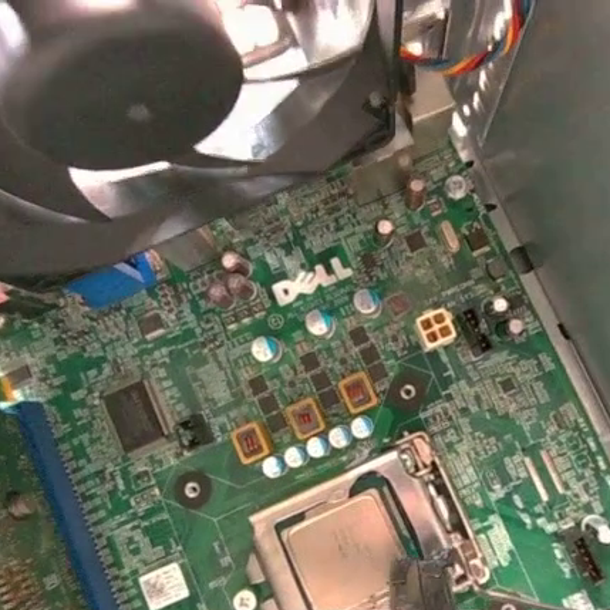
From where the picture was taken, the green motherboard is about 18 centimeters away.
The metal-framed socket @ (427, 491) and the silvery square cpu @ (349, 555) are 3 centimeters apart.
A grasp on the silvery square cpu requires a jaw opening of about 3 centimeters.
